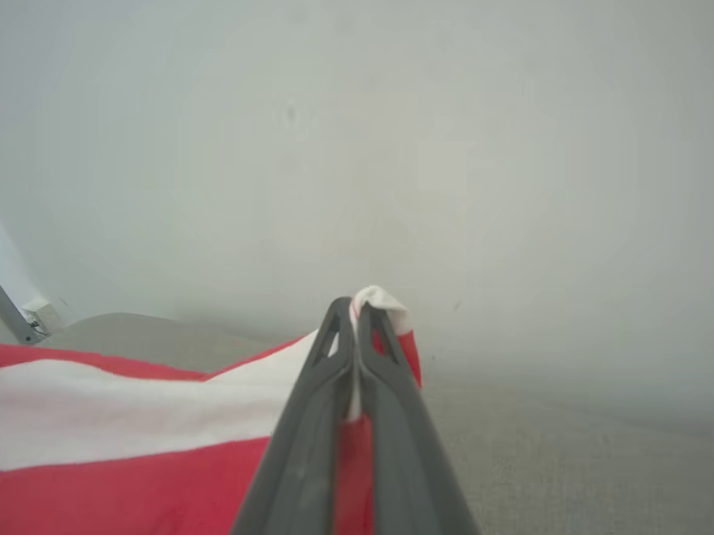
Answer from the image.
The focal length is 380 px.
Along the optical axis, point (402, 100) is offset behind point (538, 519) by sixteen centimetres.
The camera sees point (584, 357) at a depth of forty-one centimetres.
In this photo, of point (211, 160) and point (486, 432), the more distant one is point (211, 160).
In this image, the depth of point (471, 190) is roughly forty centimetres.
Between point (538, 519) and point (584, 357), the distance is twenty-three centimetres.
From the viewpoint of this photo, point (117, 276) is eighty centimetres away.
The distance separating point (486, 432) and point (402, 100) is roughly thirty-three centimetres.
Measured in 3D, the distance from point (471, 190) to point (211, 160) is thirty-six centimetres.
